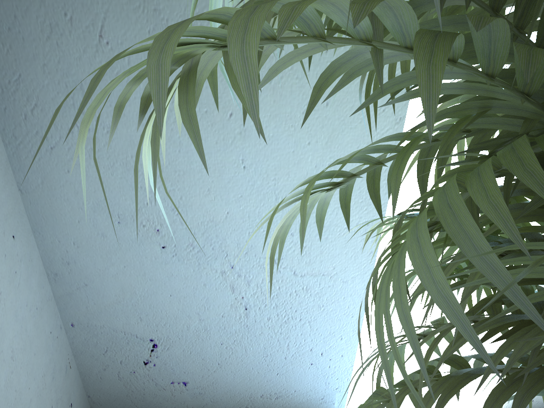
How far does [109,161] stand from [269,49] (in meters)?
1.18

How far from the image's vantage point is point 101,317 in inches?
68.1

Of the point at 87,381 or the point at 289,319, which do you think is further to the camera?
the point at 87,381

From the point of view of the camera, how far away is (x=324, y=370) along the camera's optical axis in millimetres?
1945

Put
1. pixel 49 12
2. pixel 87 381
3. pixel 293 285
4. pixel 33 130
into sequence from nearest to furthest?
pixel 49 12, pixel 33 130, pixel 293 285, pixel 87 381

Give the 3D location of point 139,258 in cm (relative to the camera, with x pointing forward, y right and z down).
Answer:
(157, -44, 18)

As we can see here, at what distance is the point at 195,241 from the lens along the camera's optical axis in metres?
1.54

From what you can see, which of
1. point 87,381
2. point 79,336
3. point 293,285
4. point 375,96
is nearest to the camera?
point 375,96

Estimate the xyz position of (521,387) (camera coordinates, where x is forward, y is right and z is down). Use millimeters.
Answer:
(341, 181, 132)

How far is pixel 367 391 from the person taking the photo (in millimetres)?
2324

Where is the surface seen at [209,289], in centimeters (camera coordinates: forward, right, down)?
(166, -22, 30)

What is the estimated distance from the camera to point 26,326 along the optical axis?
4.81ft

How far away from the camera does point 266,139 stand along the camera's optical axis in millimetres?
1329

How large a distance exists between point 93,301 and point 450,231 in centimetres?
167

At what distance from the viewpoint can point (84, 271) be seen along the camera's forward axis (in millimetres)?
1598

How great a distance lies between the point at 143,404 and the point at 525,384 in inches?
78.8

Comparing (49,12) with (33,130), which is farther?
(33,130)

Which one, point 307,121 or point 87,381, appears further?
point 87,381

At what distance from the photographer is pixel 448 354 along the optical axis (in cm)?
33

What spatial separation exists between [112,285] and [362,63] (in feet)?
4.99

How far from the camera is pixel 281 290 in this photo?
1674 mm

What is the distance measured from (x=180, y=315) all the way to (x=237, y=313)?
208 millimetres

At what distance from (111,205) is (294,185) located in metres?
0.56
